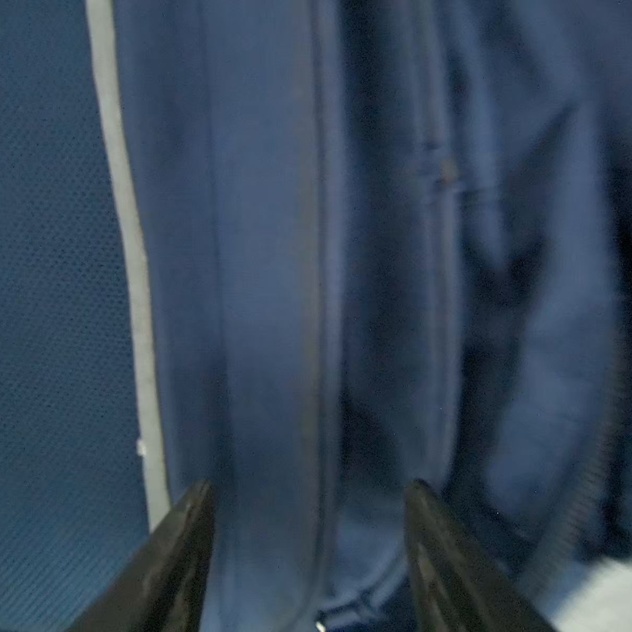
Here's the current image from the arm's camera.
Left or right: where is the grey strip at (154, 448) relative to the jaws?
Left

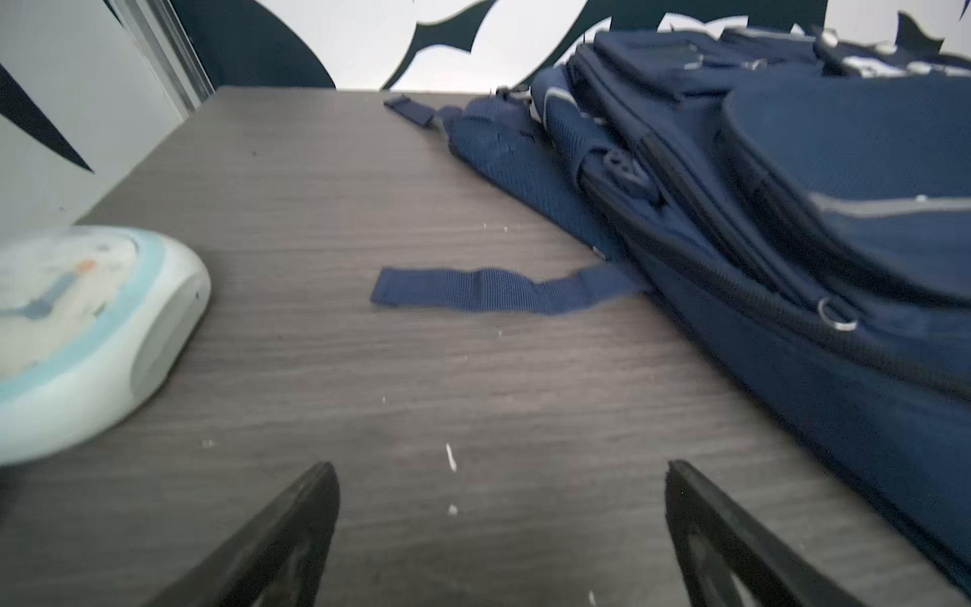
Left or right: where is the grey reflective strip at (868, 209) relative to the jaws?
Right

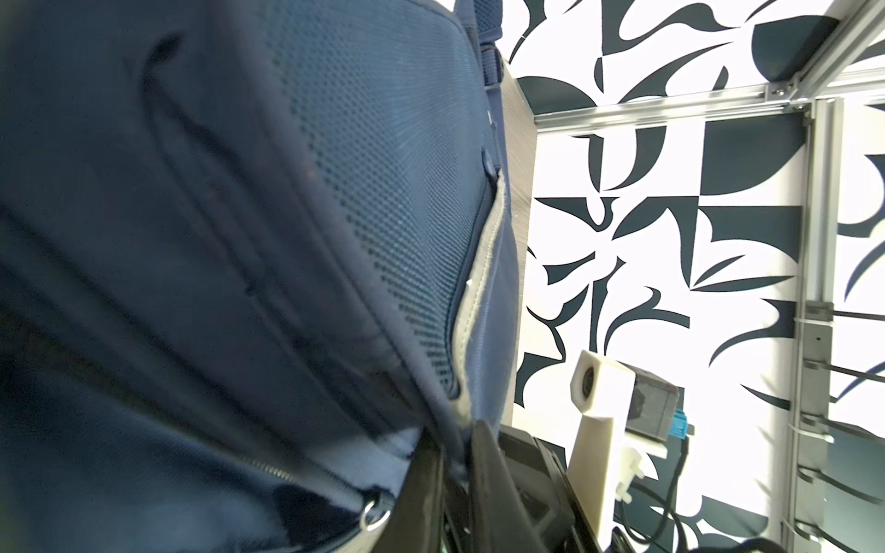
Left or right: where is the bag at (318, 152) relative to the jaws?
Left

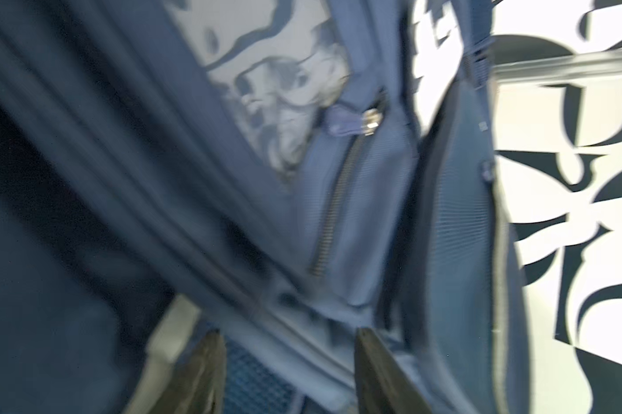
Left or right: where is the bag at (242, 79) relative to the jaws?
Left

